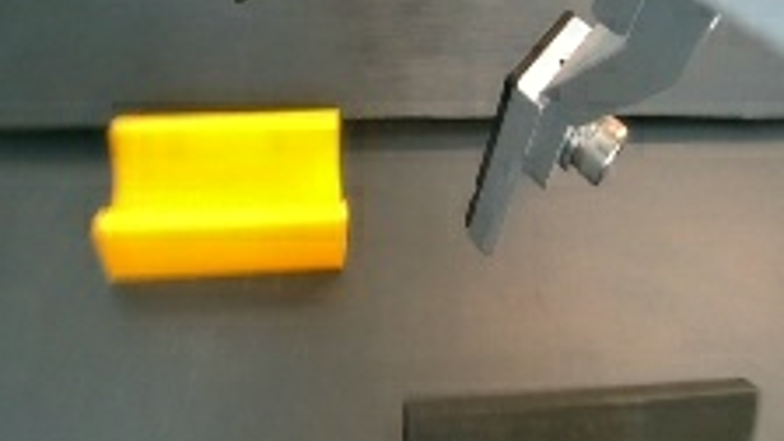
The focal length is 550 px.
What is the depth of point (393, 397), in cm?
21.4
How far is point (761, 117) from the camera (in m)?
0.289
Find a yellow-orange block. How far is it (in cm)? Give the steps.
Position in the image: (190, 194)
Opposite edges: (112, 199), (339, 190)
Size in the image = sqrt((339 - 112)^2 + (199 - 190)^2) = 227 px
Real size: about 9.9 cm
Distance = focal length * real size / size in the image = 550 * 9.9 / 227 = 24.0 cm
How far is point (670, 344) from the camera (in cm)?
23.0
